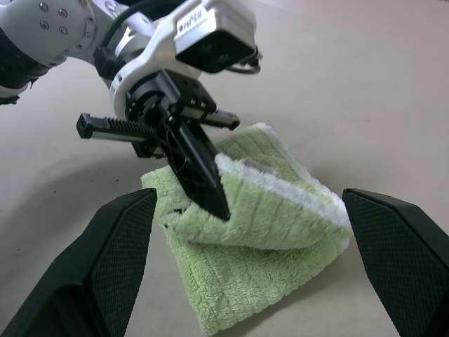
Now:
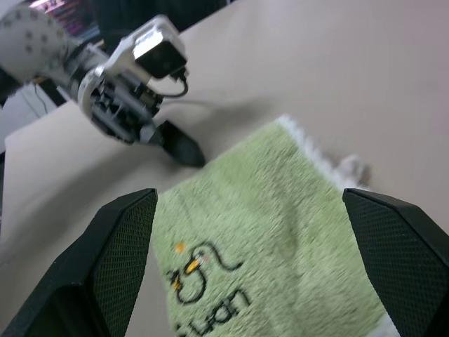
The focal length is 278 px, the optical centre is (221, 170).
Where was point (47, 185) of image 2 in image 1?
[35, 151]
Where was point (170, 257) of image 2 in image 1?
[156, 230]
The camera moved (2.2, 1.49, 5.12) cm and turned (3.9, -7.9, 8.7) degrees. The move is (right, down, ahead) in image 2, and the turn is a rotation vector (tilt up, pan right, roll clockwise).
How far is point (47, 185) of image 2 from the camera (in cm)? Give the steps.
Match in image 1: (35, 151)
Lens distortion: small
Corrected for the turn = (35, 151) rotated by (-3.9, 7.9, -8.7) degrees = (87, 194)
Disparity in x = 87 - 47 = 40 px
Pixels from centre = 87 - 221 = -134 px
Depth = (focal length × move right - pixels from centre × move ahead) / disparity = (278 × 2.2 - (-134) × 5.12) / 40 = (611.6 - (-686.08)) / 40 = 1297.68 / 40 = 32.4 cm
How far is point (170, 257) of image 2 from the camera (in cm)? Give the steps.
Match in image 1: (156, 230)
Lens distortion: small
Corrected for the turn = (156, 230) rotated by (-3.9, 7.9, -8.7) degrees = (206, 255)
Disparity in x = 206 - 170 = 36 px
Pixels from centre = 206 - 221 = -15 px
Depth = (focal length × move right - pixels from centre × move ahead) / disparity = (278 × 2.2 - (-15) × 5.12) / 36 = (611.6 - (-76.8)) / 36 = 688.4 / 36 = 19.1 cm
